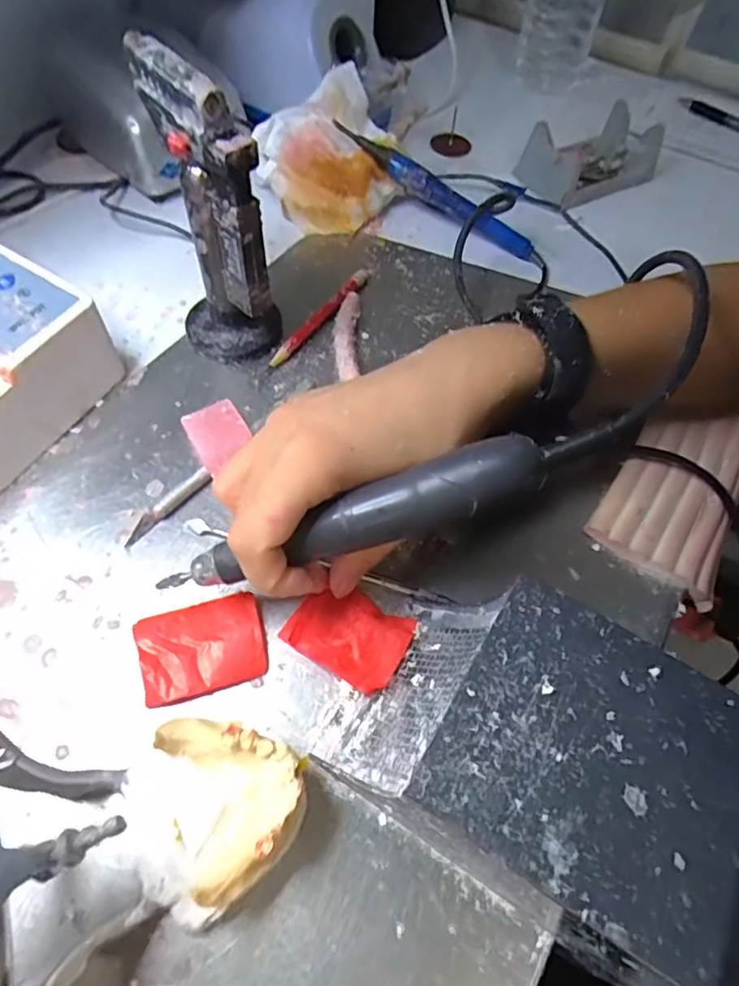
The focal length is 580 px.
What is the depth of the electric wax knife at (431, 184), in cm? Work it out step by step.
Opposite edges: (336, 128), (534, 260)
Real span across the view ≈ 17.7 cm
Span in pixels = √((534 − 336)² + (260 − 128)²) = 238 px
Distance from the camera = focal length × real span / span in pixels = 580 × 17.7 / 238 = 43.1 cm
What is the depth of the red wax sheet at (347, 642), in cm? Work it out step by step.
Opposite edges: (301, 602), (401, 665)
Real span across the view ≈ 5.4 cm
Span in pixels = √((401 − 301)² + (665 − 602)²) = 118 px
Distance from the camera = focal length × real span / span in pixels = 580 × 5.4 / 118 = 26.5 cm
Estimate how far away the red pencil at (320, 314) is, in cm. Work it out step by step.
Opposite edges: (269, 367), (368, 271)
Real span across the view ≈ 9.2 cm
Span in pixels = √((368 − 269)² + (367 − 271)²) = 138 px
Distance from the camera = focal length × real span / span in pixels = 580 × 9.2 / 138 = 38.7 cm
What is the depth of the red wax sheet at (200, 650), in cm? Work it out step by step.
Opposite edges: (139, 667), (265, 633)
Real span across the view ≈ 5.9 cm
Span in pixels = √((265 − 139)² + (667 − 633)²) = 131 px
Distance from the camera = focal length × real span / span in pixels = 580 × 5.9 / 131 = 26.1 cm
